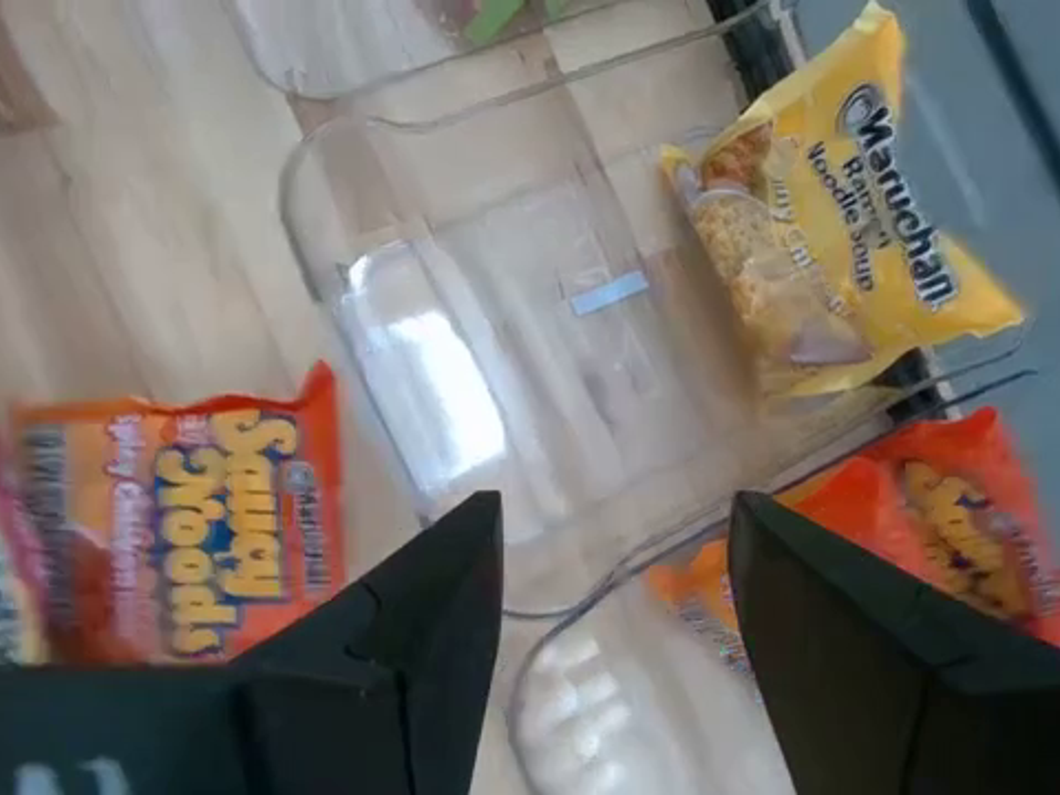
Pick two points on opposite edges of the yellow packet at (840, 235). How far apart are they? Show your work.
True size ≈ 12.9 cm
Endpoints: (776, 85), (894, 359)
Size in the image = √((894 − 776)² + (359 − 85)²) = 298 px
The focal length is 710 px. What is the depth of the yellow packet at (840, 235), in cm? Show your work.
Depth = focal length × true size / size in the image = 710 × 12.9 / 298 = 30.7 cm
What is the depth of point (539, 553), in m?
0.33
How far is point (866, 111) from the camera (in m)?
0.28
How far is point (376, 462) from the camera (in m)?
0.31
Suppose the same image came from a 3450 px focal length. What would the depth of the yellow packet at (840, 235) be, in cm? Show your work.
Depth = focal length × true size / size in the image = 3450 × 12.9 / 298 = 149.3 cm
